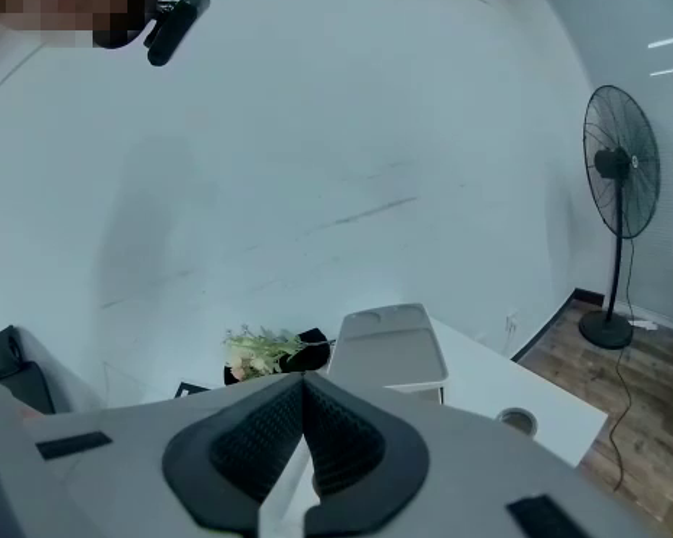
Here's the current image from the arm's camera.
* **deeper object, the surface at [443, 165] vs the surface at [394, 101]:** The surface at [443, 165].
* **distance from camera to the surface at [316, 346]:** 0.560 m.
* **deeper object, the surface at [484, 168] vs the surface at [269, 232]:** The surface at [484, 168].
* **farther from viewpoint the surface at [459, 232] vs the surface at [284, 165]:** The surface at [459, 232].
